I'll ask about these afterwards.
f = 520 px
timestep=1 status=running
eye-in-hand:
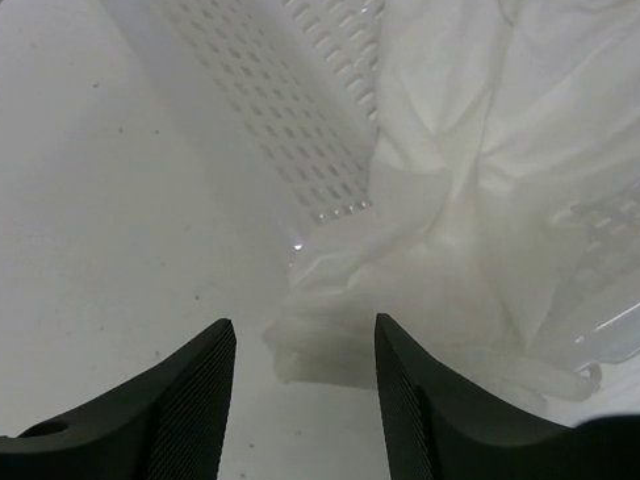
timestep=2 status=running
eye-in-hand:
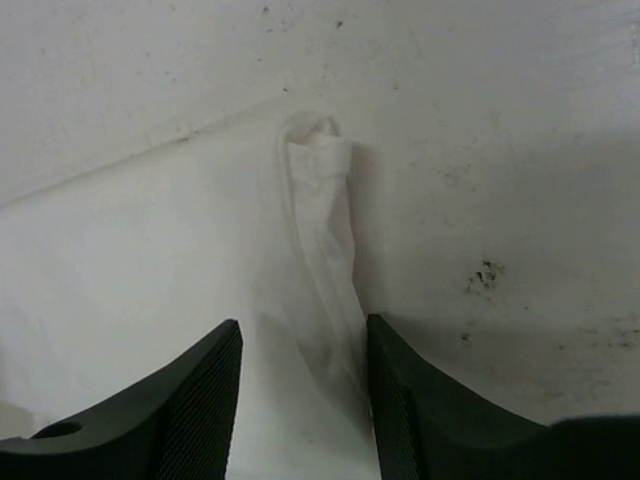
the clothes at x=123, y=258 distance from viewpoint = 21.2cm
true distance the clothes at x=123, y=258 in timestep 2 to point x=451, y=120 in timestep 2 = 14.7cm
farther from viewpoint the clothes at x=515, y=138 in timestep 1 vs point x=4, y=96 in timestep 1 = Point x=4, y=96 in timestep 1
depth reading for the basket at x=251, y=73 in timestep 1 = 21.8cm
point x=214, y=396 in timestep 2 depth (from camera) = 11.5cm
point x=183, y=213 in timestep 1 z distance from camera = 29.7cm
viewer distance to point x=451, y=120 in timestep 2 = 12.3cm
